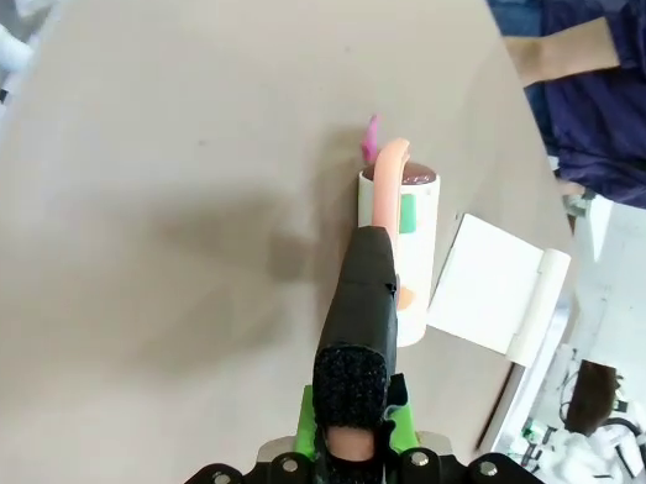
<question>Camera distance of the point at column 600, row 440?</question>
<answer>37.4in</answer>
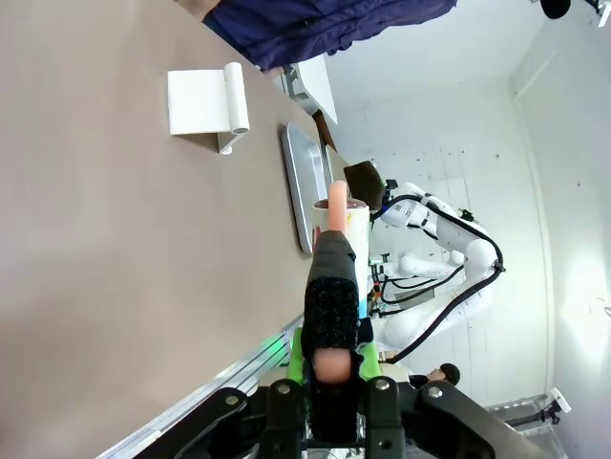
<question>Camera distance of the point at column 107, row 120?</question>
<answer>12.8in</answer>
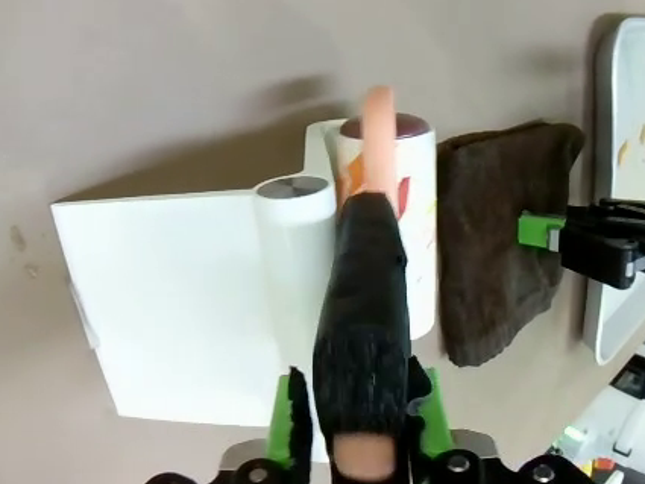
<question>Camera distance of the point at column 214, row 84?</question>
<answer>8.8in</answer>
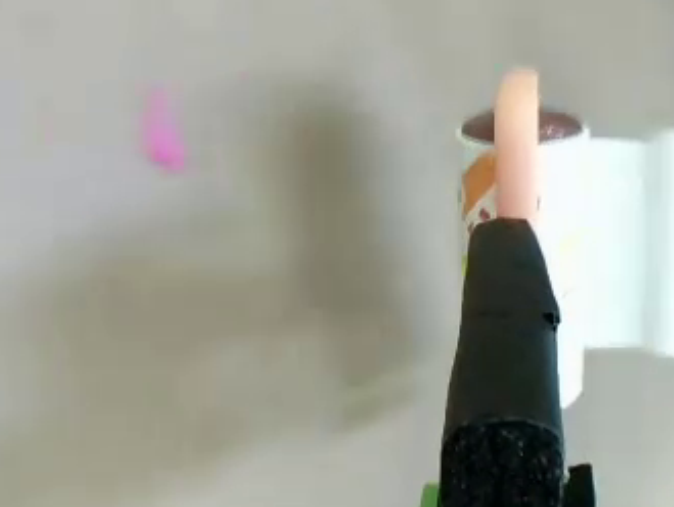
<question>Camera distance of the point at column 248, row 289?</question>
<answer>10.4in</answer>
